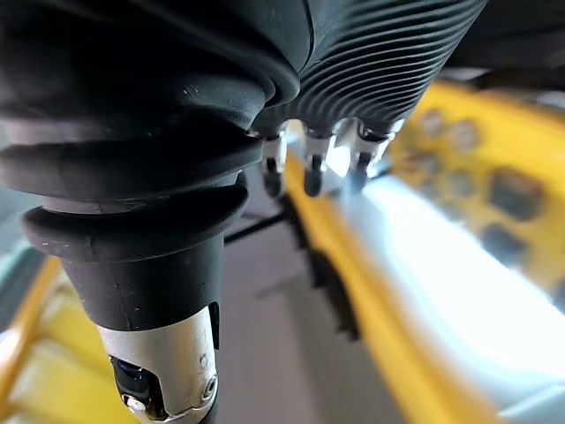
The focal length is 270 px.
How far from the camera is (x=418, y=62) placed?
0.250 ft

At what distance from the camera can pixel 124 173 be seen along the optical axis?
0.048 m

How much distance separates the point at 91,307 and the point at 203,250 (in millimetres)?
31

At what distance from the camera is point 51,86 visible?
0.132ft

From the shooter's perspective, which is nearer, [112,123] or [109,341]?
[112,123]

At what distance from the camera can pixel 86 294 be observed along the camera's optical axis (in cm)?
6.5

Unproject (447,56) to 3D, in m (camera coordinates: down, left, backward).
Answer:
(-0.051, -0.052, -0.081)

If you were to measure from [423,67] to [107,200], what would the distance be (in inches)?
3.57

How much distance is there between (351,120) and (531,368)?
0.423 metres

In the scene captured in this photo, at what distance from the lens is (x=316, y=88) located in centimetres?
8.5

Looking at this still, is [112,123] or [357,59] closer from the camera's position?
[112,123]

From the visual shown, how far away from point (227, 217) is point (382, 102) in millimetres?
72

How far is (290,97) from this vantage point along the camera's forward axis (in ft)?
0.229

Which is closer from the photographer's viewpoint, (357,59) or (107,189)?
(107,189)

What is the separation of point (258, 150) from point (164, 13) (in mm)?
34

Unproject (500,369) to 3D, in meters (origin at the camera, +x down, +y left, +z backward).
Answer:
(0.181, -0.277, -0.326)

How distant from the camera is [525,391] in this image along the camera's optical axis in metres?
0.307

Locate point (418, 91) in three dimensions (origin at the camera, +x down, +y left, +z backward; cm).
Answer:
(-4.5, -4.9, -9.1)

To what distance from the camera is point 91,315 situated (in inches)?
2.70

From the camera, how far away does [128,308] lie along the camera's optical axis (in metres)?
0.066
